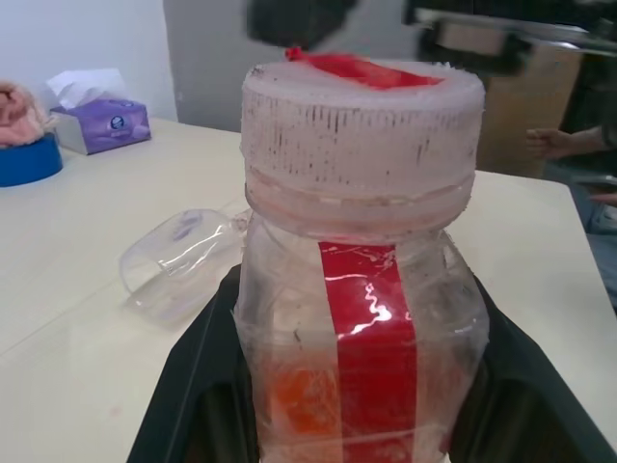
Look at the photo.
Question: How far from the camera would you say pixel column 444, row 403 is?
Answer: 2.4 inches

Question: Determine whether pixel column 436, row 427 or pixel column 38, row 332 is closer to the camera.
Answer: pixel column 436, row 427

Question: Find out if pixel column 396, row 287 is farther than 1 inch from the camera
Return a boolean.
Answer: true

Question: Length of the straight line joining pixel column 331, row 256 and pixel column 436, row 427?
Answer: 1.3 inches

Question: What distance is pixel column 453, row 429 from the camera at?
Answer: 2.5 inches

